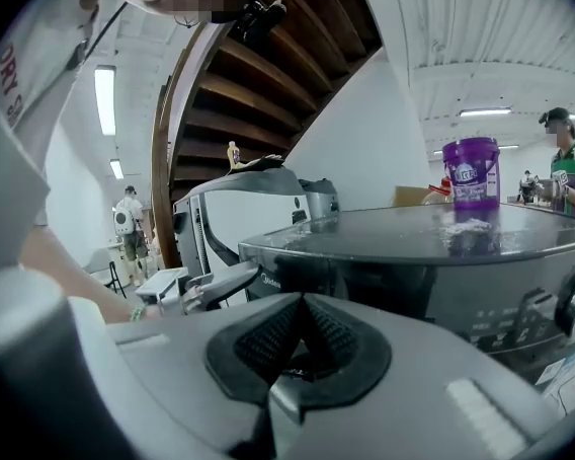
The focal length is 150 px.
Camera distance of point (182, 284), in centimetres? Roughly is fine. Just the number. 21
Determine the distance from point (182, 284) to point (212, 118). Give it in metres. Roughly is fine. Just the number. 1.33
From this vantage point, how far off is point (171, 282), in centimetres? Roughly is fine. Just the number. 20
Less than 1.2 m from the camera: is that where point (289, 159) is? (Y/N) N
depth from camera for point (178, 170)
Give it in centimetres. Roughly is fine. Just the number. 124
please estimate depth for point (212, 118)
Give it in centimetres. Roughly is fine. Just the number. 100
